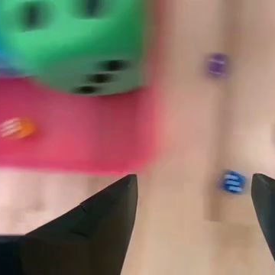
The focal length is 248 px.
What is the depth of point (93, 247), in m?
0.061
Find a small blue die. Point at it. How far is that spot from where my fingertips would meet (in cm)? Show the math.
Where the fingertips would meet: pixel (197, 183), depth ~ 11.0 cm
Small blue die: pixel (232, 183), depth ~ 17.4 cm
Ahead = object depth - fingertip depth = 17.4 - 11.0 = 6.4 cm
Right of the fingertips ~ 3.1 cm
Down from the fingertips ~ 1.2 cm
Straight-line distance = sqrt(ahead**2 + right**2 + down**2) = sqrt(6.4**2 + 3.1**2 + 1.2**2) = 7.2 cm
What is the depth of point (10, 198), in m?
0.204
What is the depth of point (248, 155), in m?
0.184
